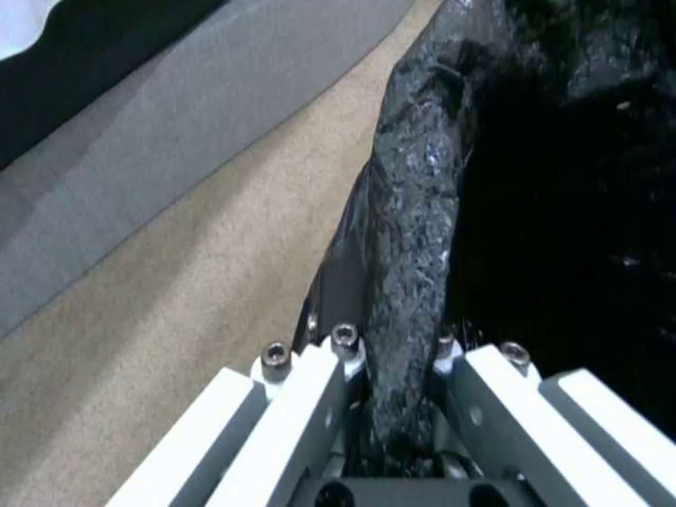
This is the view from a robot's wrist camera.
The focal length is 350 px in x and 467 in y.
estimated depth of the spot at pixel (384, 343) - 0.09 meters.
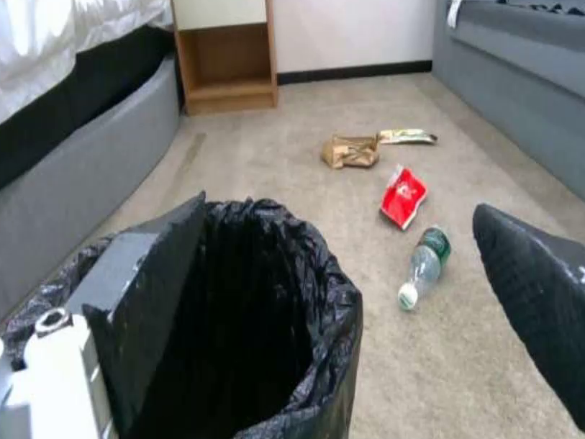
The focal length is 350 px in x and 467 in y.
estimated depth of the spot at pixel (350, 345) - 0.22 meters.
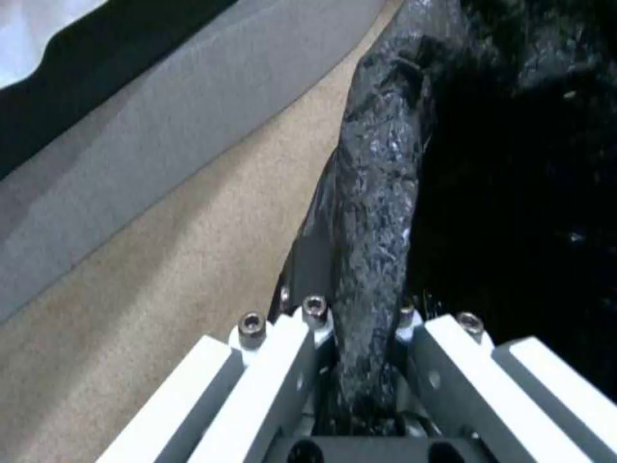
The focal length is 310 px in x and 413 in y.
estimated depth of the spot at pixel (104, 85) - 0.35 meters.
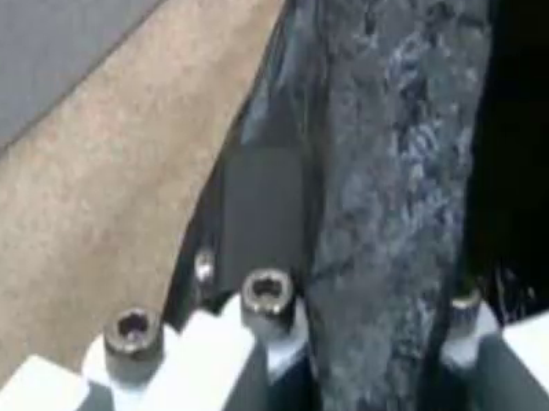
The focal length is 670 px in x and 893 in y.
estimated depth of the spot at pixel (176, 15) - 0.68 meters.
